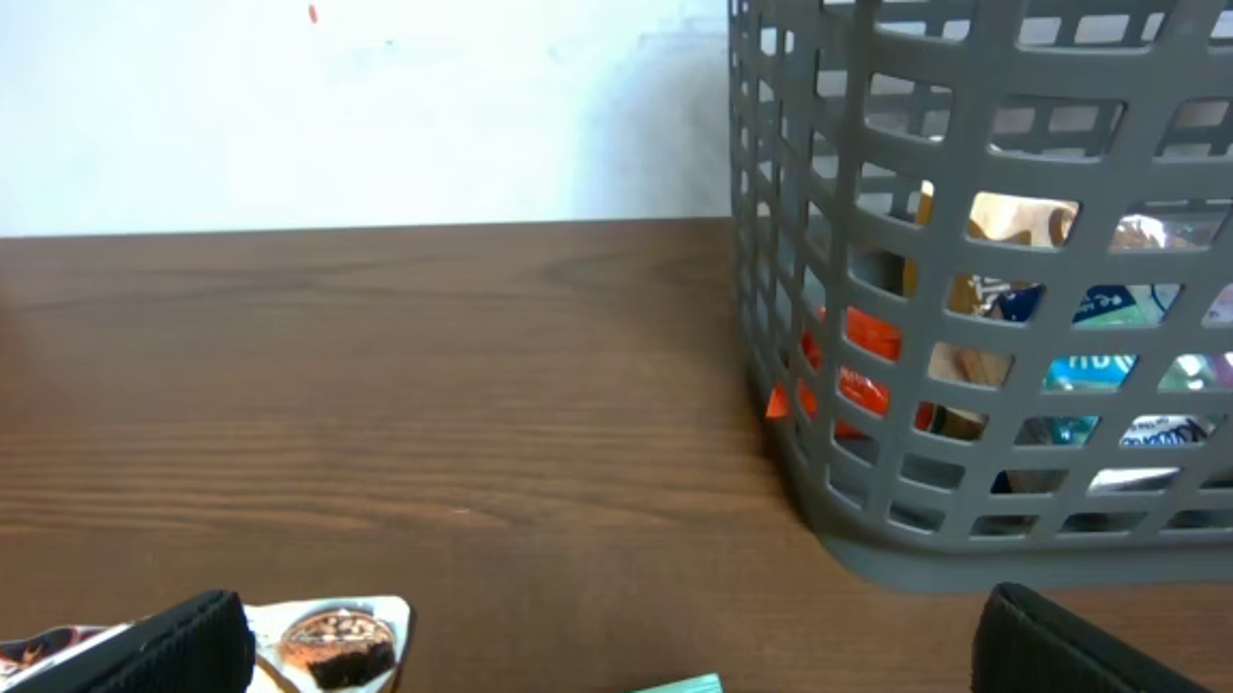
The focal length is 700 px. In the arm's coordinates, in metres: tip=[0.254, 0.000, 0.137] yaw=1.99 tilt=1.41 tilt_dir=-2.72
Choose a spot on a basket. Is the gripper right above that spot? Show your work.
Basket: at (931, 71)
Spot straight below the gripper: below the image
Gap right in the image ≈ 0.084 m
Gap up in the image ≈ 0.113 m
Image right, in the arm's axes = (cos(yaw), sin(yaw)) = (cos(1.99), sin(1.99)) = (-0.407, 0.913)
Image up, in the arm's axes = (-sin(yaw), cos(yaw)) = (-0.913, -0.407)
Move = gap right * image right + gap up * image up = 0.084 * (-0.407, 0.913) + 0.113 * (-0.913, -0.407) = (-0.137, 0.031) m
Goal = tip + move = (0.254, 0.000) + (-0.137, 0.031) = (0.117, 0.031) m
Length of the move = sqrt((-0.137)^2 + 0.031^2) = 0.140 m
Lined up (within 0.02 m)? 0.140 >= 0.02, so no
